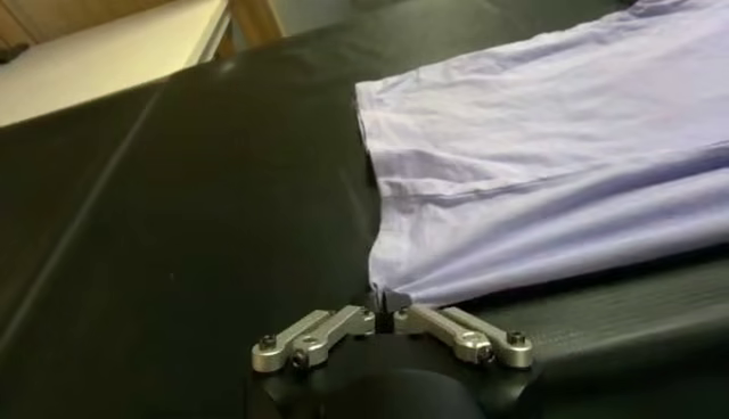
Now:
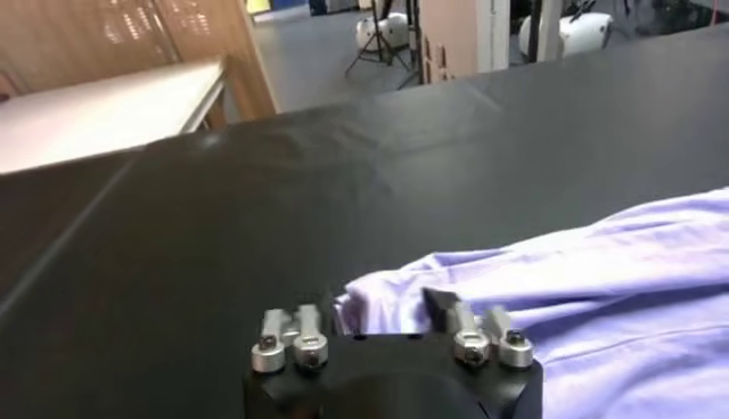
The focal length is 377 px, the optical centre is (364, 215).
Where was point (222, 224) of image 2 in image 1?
[248, 135]
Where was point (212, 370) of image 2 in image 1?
[256, 237]
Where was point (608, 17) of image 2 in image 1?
out of view
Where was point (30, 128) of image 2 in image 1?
[55, 72]
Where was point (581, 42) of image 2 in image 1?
out of view
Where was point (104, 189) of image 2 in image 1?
[138, 118]
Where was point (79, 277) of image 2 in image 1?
[135, 186]
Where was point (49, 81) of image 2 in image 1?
[59, 27]
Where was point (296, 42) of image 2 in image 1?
out of view
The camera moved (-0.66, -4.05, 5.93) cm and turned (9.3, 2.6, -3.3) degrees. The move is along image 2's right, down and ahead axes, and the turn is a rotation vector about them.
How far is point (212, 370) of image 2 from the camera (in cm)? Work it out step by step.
Match in image 1: (256, 237)
Lens distortion: small
With the camera's turn undone = (256, 237) rotated by (-9.3, -2.6, 3.3) degrees = (232, 293)
Shift in y = 293 - 370 = -77 px
Pixels from centre = 293 - 215 = 78 px
Depth = (focal length · move down - pixels from centre · move ahead) / shift = (377 · (-4.05) - 78 · 5.93) / (-77) = (-1526.85 - 462.54) / (-77) = -1989.39 / (-77) = 25.8 cm
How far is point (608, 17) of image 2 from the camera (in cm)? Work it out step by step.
Match in image 1: out of view, so can't triangulate
Depth ≈ 245.5 cm
